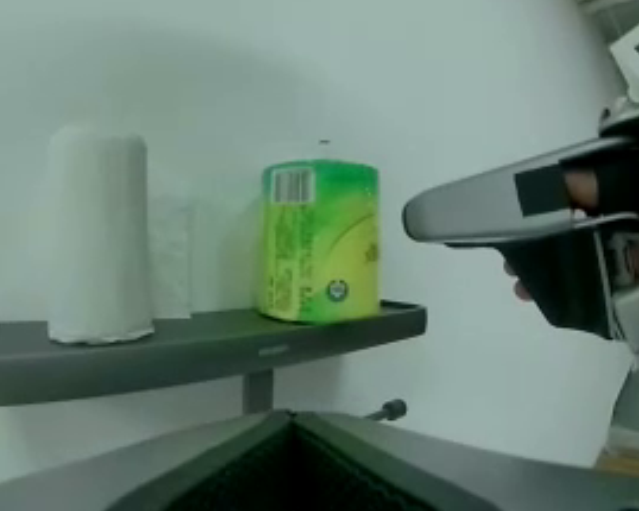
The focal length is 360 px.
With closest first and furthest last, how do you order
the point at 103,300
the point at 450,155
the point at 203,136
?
the point at 103,300 < the point at 203,136 < the point at 450,155

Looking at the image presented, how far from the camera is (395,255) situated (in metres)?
0.386

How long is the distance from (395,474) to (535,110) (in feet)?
2.851

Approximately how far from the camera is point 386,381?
376mm

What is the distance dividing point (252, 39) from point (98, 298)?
25.0 centimetres

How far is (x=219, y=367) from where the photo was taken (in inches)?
6.39

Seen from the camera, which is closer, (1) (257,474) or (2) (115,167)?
(1) (257,474)

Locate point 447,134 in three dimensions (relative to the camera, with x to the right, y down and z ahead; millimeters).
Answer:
(175, -163, 460)

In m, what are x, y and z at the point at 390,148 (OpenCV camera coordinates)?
(0.080, -0.118, 0.385)

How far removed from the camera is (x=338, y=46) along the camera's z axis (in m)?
0.340

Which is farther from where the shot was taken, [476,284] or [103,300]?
[476,284]

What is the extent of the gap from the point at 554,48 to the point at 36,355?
1343 mm

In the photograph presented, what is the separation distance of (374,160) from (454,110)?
205 millimetres

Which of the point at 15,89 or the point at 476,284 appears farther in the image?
the point at 476,284

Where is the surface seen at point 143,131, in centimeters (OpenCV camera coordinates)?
(-12.2, -8.7, 22.5)

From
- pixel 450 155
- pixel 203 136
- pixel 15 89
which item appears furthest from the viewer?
pixel 450 155

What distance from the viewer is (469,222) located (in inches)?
5.93

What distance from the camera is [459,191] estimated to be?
15.1 centimetres

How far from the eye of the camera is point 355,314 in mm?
228

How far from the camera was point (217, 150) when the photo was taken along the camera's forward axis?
0.260m

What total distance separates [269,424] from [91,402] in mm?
178

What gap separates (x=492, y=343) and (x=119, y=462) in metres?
0.566

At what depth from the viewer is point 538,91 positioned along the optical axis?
2.412 ft
